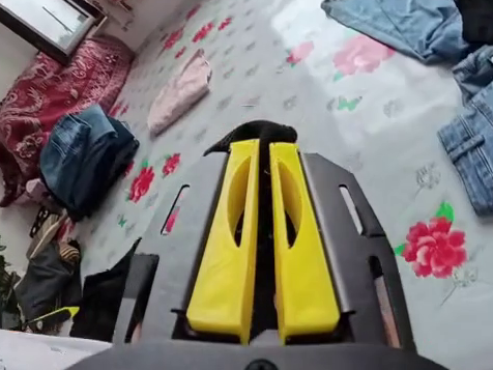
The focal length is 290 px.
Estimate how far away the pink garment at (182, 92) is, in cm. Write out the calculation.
Actual size ≈ 31.7 cm
Opposite edges: (149, 130), (209, 63)
Size in the image = √((209 − 149)² + (130 − 63)²) = 90 px
Depth = focal length × actual size / size in the image = 290 × 31.7 / 90 = 102.1 cm
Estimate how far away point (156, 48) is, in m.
1.732
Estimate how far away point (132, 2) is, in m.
1.763
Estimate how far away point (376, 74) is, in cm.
51.0
